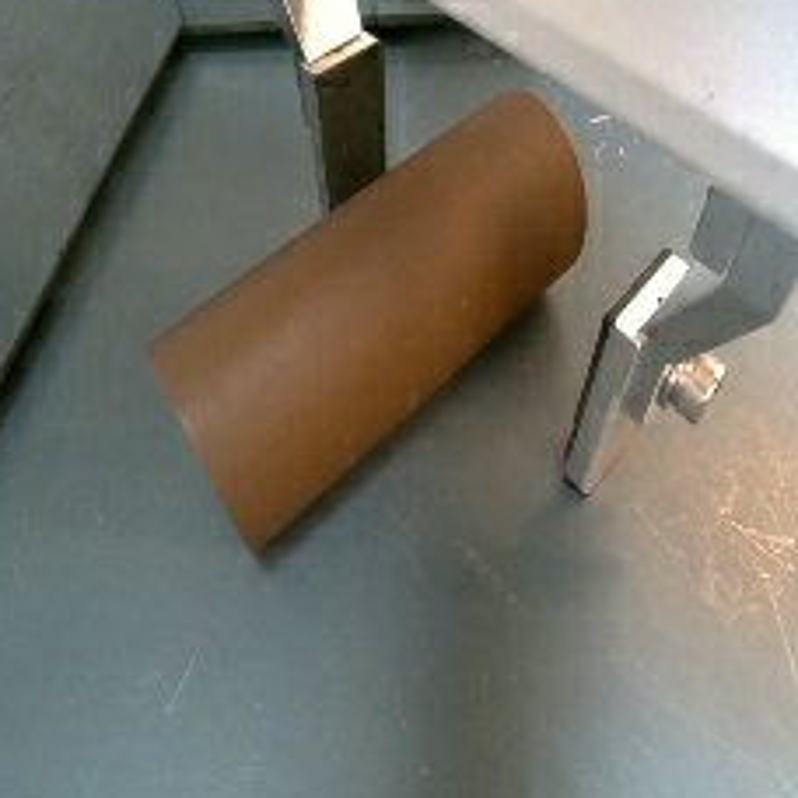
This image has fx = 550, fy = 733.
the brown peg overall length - 9.9 cm
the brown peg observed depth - 11.3 cm
